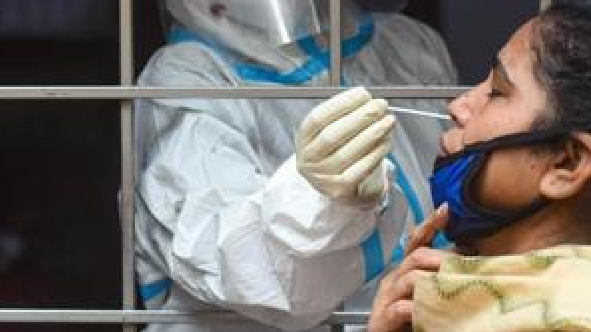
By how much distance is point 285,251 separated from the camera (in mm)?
2184

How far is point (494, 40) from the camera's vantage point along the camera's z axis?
563 cm

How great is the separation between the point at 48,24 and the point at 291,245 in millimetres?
3706

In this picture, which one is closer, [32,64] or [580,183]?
[580,183]

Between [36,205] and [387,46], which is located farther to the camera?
[36,205]

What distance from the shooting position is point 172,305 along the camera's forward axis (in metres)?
2.50

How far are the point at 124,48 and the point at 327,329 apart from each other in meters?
0.51

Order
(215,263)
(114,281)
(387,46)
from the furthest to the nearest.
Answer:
(114,281)
(387,46)
(215,263)

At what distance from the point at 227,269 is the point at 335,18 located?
39cm

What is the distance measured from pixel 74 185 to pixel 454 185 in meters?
4.08

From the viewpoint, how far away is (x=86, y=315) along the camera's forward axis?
7.70 ft

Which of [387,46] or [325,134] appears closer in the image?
[325,134]

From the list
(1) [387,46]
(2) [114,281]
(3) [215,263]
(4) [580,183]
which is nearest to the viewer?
(4) [580,183]

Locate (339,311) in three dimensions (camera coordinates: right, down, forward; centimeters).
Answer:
(6, 21, 244)

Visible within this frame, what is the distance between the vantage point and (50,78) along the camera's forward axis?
19.2 ft

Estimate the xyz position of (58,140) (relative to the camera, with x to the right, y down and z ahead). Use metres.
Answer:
(-0.81, -0.09, 5.87)

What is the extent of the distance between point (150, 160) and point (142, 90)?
0.22 metres

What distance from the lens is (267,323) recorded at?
2327 millimetres

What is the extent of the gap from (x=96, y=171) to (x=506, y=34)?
1470mm

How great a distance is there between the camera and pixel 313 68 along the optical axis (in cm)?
261

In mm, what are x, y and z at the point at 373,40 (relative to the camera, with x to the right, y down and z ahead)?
(124, -200, 2749)

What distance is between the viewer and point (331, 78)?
2.41 m

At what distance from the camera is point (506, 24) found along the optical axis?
5.57 meters
